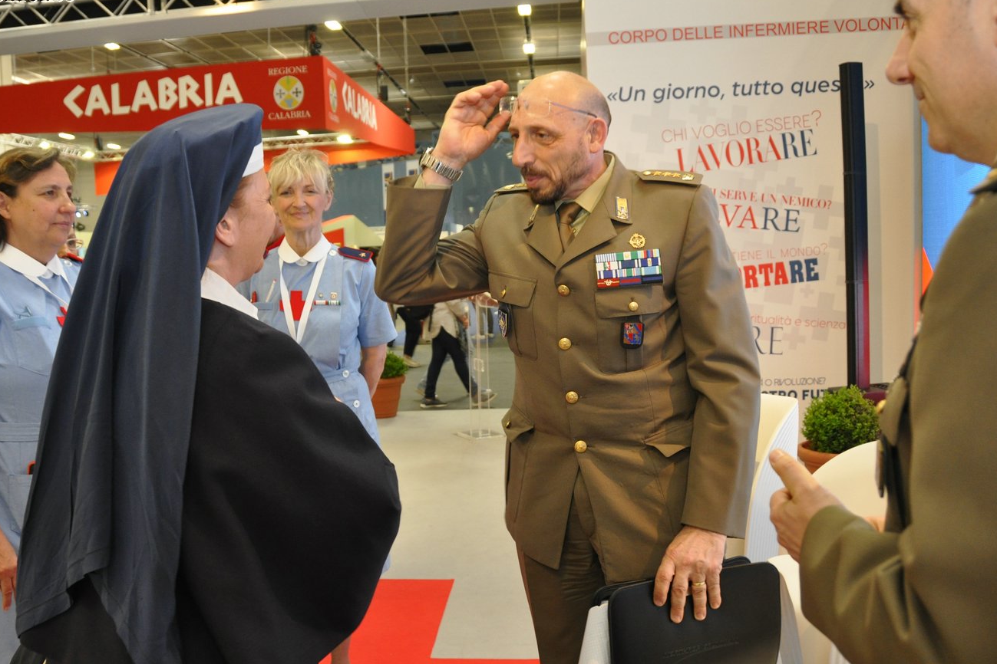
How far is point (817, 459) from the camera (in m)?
3.748
